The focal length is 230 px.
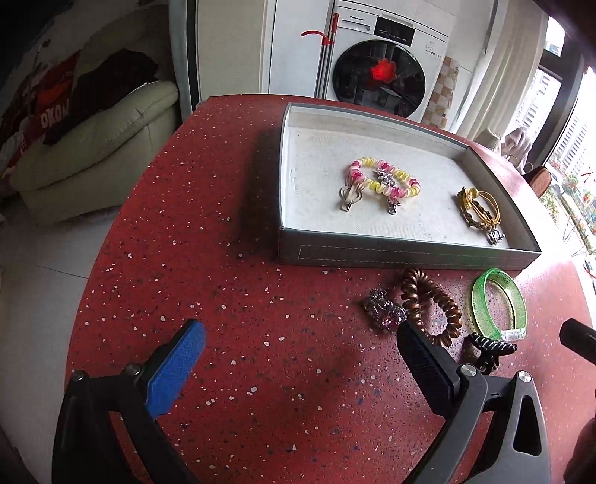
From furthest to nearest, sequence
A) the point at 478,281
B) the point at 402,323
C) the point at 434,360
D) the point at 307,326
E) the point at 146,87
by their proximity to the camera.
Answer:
1. the point at 146,87
2. the point at 478,281
3. the point at 307,326
4. the point at 402,323
5. the point at 434,360

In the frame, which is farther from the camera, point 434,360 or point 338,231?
point 338,231

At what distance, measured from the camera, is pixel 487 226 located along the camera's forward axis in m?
0.18

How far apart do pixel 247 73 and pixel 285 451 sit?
3.253 ft

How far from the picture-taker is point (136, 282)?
0.443 ft

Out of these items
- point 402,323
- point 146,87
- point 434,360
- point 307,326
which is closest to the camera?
point 434,360

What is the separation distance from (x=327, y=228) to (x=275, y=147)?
0.13m

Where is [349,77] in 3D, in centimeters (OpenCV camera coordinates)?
(23.9, -87.1, 86.6)

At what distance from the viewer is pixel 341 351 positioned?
125mm

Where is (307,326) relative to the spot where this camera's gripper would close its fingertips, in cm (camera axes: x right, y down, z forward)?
(0.4, 0.8, 0.2)

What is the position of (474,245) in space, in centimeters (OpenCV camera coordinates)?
(12.9, -0.7, 13.5)

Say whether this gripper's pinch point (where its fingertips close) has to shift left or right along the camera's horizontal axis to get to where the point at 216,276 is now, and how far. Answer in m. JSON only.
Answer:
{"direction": "left", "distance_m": 0.055}

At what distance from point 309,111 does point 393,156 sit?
12.0 centimetres

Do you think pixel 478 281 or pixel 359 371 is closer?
pixel 359 371

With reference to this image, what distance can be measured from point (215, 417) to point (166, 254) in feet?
0.38

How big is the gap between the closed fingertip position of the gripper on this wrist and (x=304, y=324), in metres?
0.008

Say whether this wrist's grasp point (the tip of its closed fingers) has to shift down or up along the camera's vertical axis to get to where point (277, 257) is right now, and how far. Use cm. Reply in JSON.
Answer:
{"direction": "up", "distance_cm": 3.3}

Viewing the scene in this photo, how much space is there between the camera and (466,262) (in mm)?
154

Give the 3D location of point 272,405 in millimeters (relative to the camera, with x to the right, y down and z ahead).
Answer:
(-15, 81, 105)

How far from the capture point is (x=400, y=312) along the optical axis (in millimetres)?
126

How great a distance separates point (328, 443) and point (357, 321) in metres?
0.08

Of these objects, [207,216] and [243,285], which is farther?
[207,216]

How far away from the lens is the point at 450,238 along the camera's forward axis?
182 mm

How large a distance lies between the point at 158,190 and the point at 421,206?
0.847 ft

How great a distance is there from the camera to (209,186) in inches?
7.61

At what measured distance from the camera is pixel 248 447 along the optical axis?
0.09 m

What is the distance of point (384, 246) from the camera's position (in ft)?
0.44
